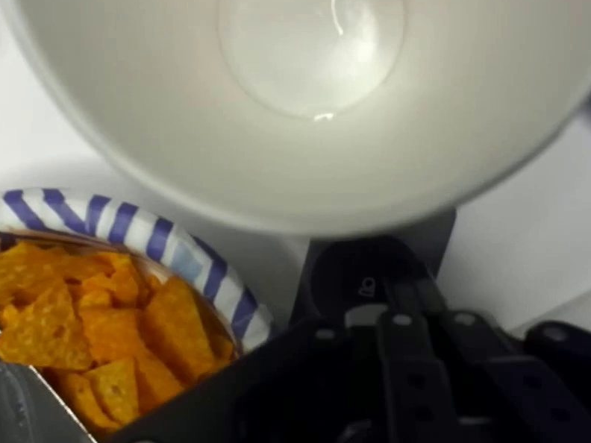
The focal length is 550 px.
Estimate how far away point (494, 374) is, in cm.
9.9
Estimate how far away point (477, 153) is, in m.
0.086
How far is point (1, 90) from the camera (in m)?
0.186
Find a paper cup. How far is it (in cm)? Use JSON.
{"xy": [311, 175], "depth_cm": 10.8}
